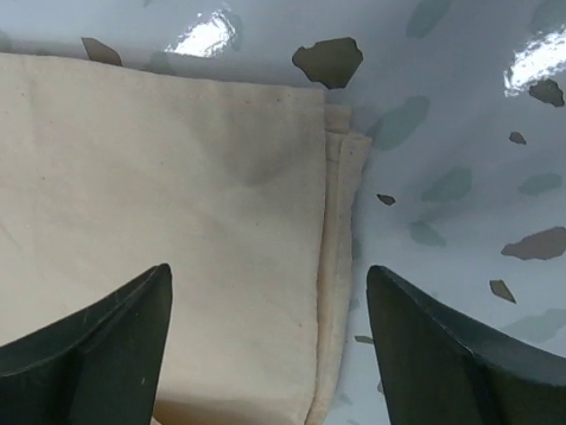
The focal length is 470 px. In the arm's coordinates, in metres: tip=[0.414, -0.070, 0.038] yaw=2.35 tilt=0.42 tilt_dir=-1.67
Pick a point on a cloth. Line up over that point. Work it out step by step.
Cloth: pixel (48, 177)
Going straight down, the gripper lands at: (290, 229)
Gap right in the image ≈ -0.103 m
Gap up in the image ≈ 0.009 m
Image right, in the arm's axes = (cos(yaw), sin(yaw)) = (cos(2.35), sin(2.35)) = (-0.703, 0.711)
Image up, in the arm's axes = (-sin(yaw), cos(yaw)) = (-0.711, -0.703)
Move = gap right · image right + gap up · image up = -0.103 · (-0.703, 0.711) + 0.009 · (-0.711, -0.703) = (0.066, -0.080) m
Goal = tip + move = (0.414, -0.070) + (0.066, -0.080) = (0.480, -0.150) m
Length of the move = √(0.066² + (-0.080)²) = 0.104 m
Lined up before the move (within 0.02 m)? 0.104 ≥ 0.02, so no
